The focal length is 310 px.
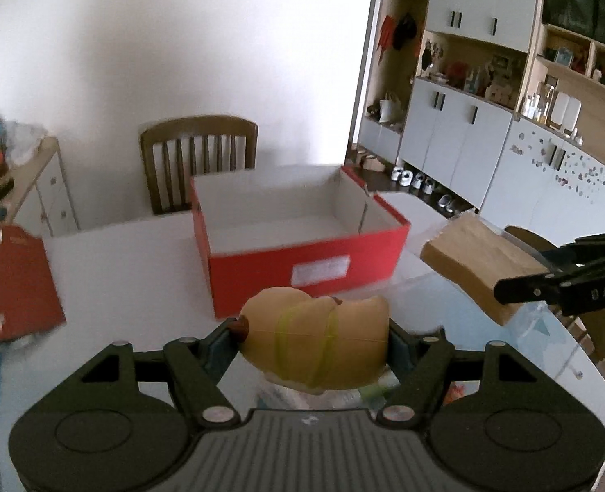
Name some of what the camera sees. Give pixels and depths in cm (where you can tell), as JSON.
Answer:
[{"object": "bagged bread slice", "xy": [472, 264], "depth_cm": 22.0}, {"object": "wooden chair", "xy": [198, 157], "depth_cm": 114.8}, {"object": "flat red lid", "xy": [17, 280]}, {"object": "open red box", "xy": [308, 256], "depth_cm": 36.6}, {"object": "white table", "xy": [128, 272], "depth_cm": 42.6}, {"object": "toy hot dog", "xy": [308, 317], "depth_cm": 12.2}]

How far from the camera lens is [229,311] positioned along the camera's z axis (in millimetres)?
376

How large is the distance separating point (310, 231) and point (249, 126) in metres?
0.715

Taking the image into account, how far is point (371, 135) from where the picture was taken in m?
2.955

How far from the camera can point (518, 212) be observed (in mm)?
1732

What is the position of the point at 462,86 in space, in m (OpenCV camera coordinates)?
(1.373, -1.377, 2.120)

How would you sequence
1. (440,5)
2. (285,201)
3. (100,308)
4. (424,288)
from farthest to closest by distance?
(440,5)
(285,201)
(424,288)
(100,308)

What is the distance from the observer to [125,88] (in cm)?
85.9

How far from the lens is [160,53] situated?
841 millimetres

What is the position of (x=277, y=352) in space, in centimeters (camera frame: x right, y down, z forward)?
(-1.0, 4.4, 12.0)

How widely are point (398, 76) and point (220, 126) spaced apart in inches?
92.04

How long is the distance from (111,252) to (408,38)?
120.96 inches

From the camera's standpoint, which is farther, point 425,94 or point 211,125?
point 425,94

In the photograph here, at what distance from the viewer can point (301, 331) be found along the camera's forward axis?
0.119m

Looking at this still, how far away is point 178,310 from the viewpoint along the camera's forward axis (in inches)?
15.18

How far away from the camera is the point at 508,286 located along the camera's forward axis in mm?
184

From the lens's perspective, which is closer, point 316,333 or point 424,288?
point 316,333

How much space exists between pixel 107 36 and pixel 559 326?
147.5cm
